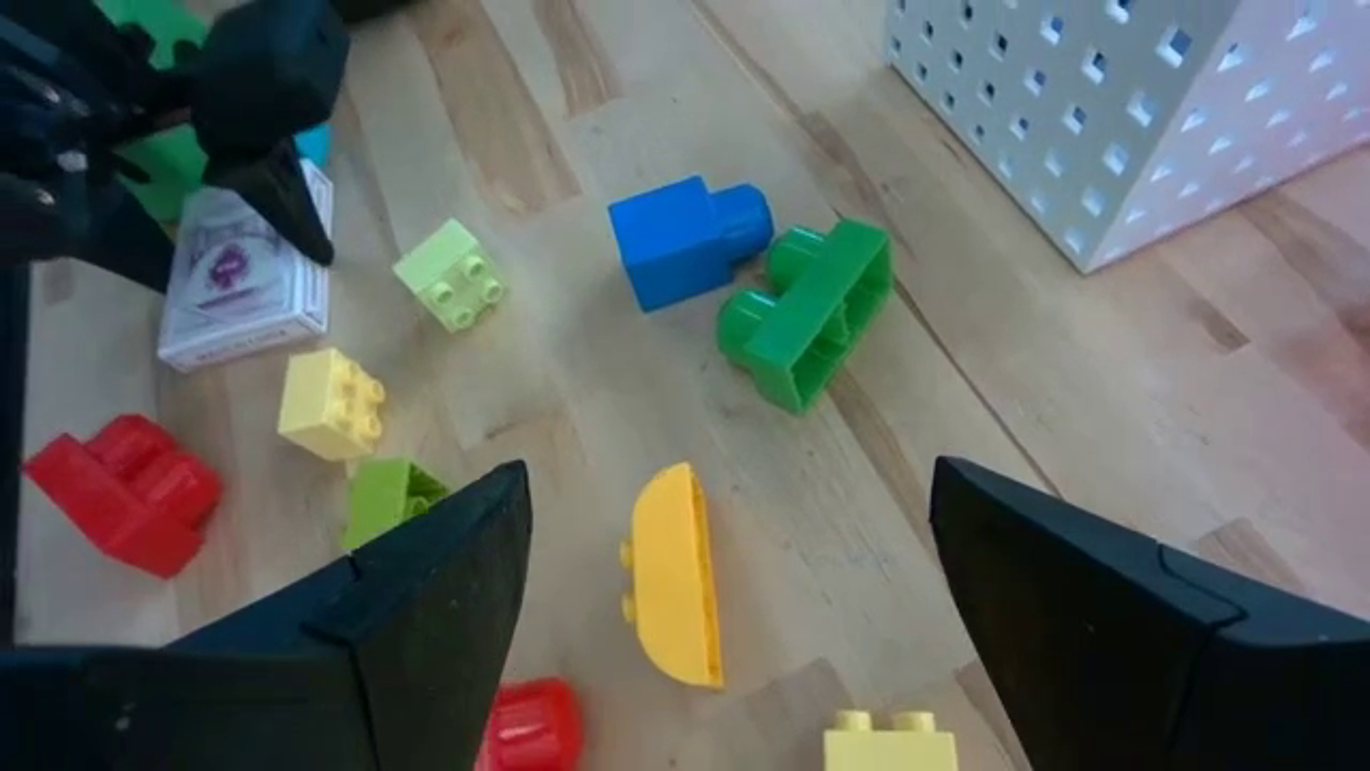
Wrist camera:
### Judging by the image, how wide do you think the pale green brick seen at (452,275) is?
32 mm

### Ignore everything else; how wide is the red brick seen at (120,495)?
61 mm

### For my lab report, what is the width of the blue brick seen at (681,236)?
59 mm

### What depth does the camera see the pale green brick seen at (452,275) at?
271 mm

